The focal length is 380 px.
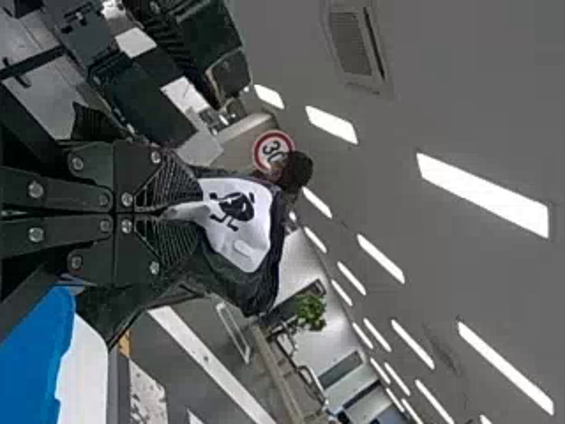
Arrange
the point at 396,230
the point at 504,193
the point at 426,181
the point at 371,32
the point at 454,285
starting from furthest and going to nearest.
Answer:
the point at 396,230
the point at 454,285
the point at 426,181
the point at 371,32
the point at 504,193

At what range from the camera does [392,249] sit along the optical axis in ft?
17.059

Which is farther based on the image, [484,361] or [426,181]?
[484,361]

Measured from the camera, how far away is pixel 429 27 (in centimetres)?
237.1

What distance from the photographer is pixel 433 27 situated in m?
2.338

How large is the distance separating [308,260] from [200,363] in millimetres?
6606

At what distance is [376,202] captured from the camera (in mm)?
4816

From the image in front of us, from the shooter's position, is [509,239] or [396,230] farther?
[396,230]

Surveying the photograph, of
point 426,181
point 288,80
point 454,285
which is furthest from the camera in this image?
point 288,80

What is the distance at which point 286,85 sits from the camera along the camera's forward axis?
5706mm

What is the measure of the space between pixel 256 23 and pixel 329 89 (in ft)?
6.051

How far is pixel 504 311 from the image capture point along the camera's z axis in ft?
10.792

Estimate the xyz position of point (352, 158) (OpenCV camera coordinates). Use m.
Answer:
(0.896, -0.688, 4.835)

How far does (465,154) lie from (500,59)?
0.822m

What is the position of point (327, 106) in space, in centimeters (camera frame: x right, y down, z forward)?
(56.3, -130.1, 470.6)

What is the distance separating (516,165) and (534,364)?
2158mm

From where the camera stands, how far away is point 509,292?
305.4 centimetres

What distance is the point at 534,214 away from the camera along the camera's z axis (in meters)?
2.297

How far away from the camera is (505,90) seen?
6.721 ft

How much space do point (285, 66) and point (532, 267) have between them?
402.9 cm

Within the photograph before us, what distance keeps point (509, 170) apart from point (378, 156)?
1.811 metres

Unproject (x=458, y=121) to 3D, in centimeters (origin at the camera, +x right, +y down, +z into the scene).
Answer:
(123.1, -63.9, 256.8)

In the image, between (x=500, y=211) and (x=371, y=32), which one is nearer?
(x=500, y=211)
